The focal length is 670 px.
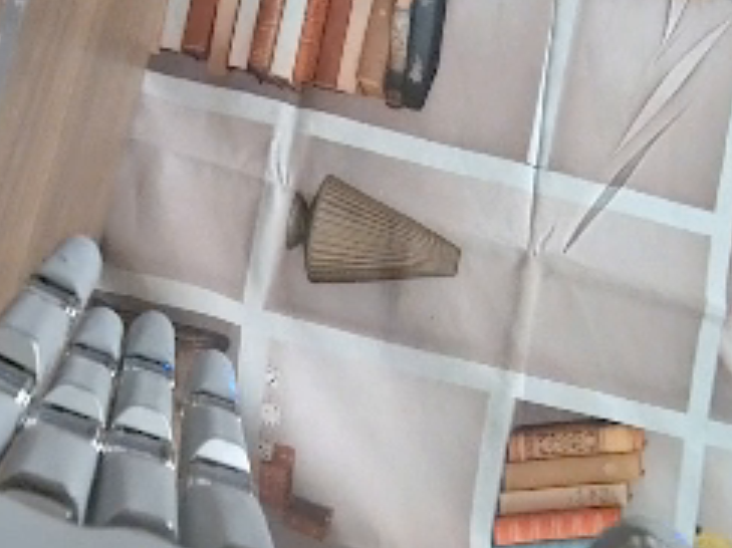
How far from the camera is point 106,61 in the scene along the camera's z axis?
1.273ft

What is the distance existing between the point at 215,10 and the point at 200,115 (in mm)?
80

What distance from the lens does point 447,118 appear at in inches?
22.62

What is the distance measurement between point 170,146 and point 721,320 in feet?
1.47

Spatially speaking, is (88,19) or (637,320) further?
(637,320)

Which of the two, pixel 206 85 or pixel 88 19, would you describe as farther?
pixel 206 85

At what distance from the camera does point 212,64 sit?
532 mm

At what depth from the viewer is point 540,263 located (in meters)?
0.58

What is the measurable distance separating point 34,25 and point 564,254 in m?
0.43

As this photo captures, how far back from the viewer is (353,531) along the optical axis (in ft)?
1.57

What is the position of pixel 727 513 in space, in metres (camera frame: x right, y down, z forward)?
(0.269, 0.176, 0.585)

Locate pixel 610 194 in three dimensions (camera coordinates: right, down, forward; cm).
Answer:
(18.0, -5.3, 60.0)

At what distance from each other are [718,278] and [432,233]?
8.99 inches

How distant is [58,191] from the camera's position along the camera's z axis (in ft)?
1.11

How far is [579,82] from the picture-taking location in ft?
2.00

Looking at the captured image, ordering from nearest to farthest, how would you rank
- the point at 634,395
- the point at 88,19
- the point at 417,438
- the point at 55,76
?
the point at 55,76 → the point at 88,19 → the point at 417,438 → the point at 634,395

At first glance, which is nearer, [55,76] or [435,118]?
[55,76]

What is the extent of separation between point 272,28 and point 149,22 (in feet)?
0.33

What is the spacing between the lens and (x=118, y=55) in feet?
1.36

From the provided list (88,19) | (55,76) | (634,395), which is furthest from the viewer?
(634,395)

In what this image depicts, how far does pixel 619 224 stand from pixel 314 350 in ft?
0.84

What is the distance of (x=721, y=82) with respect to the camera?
25.19 inches

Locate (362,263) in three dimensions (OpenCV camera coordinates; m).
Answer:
(-0.007, -0.006, 0.537)
